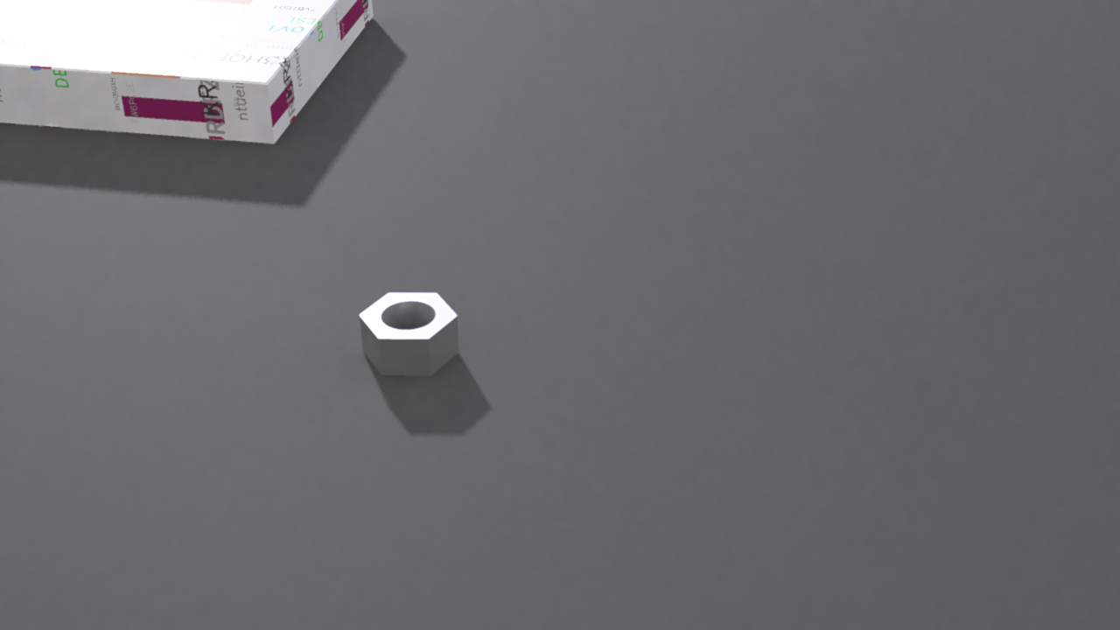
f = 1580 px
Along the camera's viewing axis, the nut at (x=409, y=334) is 47 cm out.
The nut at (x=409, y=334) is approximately 3 cm in width.
